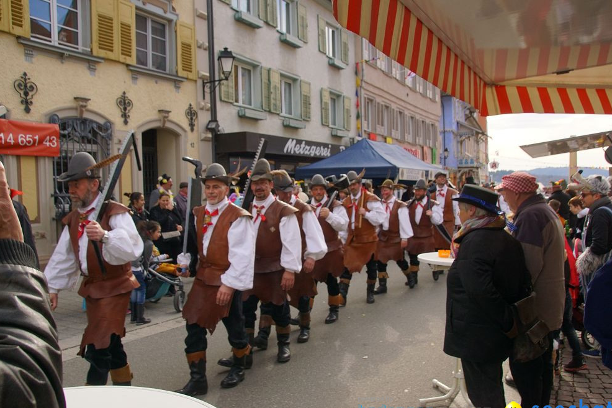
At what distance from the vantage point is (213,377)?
4.69 m

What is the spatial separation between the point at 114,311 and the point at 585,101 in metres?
3.95

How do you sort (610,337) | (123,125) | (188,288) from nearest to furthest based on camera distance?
(610,337), (188,288), (123,125)

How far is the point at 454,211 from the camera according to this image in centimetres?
1030

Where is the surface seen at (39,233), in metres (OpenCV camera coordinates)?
(-5.13, 0.57, 9.49)

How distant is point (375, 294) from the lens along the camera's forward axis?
829 cm

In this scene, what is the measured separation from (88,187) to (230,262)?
4.28 ft

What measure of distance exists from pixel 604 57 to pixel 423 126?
2774 cm

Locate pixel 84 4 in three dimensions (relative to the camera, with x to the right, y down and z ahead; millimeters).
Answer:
(-4699, -4235, 10423)

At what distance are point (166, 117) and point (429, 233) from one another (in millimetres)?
7018

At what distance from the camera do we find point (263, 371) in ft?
15.8

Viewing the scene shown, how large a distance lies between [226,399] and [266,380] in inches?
19.9

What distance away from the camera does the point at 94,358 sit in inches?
145

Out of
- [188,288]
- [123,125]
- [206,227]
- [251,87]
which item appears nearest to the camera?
[206,227]

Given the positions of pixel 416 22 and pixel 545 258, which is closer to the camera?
pixel 416 22

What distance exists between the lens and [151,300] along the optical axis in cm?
762

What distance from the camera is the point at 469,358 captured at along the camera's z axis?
9.41ft

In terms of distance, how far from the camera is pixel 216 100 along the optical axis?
13.6m

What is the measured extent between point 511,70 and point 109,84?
9594 mm

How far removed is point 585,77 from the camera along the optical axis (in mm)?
3577

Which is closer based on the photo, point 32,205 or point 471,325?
point 471,325

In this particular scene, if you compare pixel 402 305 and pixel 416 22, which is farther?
pixel 402 305

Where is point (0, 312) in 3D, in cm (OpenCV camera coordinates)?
(-67, 24, 109)
